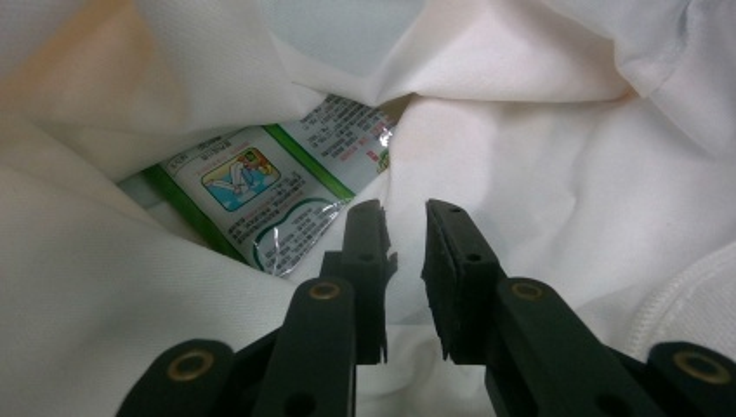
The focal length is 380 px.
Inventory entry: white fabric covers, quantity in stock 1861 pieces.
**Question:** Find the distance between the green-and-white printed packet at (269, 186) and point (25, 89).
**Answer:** 85 millimeters

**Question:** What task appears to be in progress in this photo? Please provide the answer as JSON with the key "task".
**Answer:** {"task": "The gripper appears to be approaching a printed packet nestled in white fabric, probably to pick it up."}

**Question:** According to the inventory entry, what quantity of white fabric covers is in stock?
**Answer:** The inventory entry lists 1861 pieces in stock.

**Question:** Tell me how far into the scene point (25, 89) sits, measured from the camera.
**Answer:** 123 millimeters

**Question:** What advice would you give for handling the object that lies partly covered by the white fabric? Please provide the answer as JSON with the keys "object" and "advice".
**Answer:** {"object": "printed packet", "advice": "Move any covering cloth aside, grip the packet gently, and lift it slowly so that the thin wrapper does not tear and the fabric is not caught."}

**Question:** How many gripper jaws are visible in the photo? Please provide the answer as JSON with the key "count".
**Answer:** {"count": 2}

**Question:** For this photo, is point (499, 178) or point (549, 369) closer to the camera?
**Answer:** Point (549, 369)

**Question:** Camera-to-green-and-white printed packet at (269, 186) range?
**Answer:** 159 millimeters

